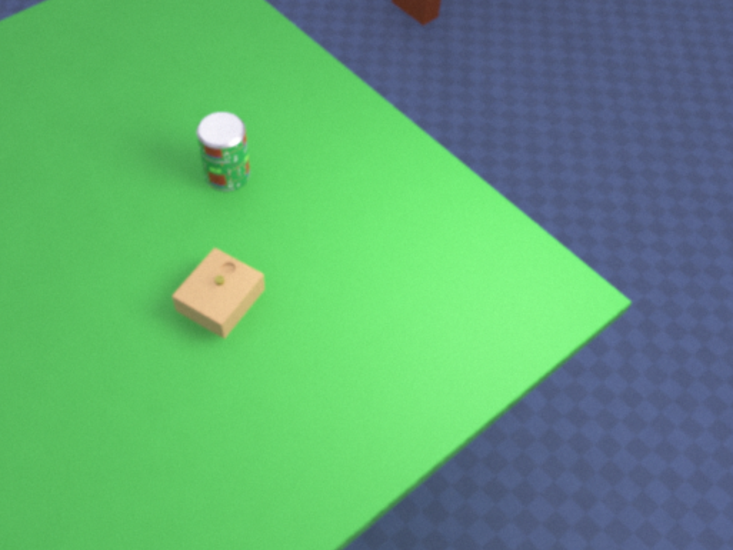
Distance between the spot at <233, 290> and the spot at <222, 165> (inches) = 8
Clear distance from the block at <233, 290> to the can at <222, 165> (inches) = 5
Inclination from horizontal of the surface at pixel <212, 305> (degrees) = 0
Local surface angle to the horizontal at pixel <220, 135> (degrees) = 0
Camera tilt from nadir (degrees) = 34
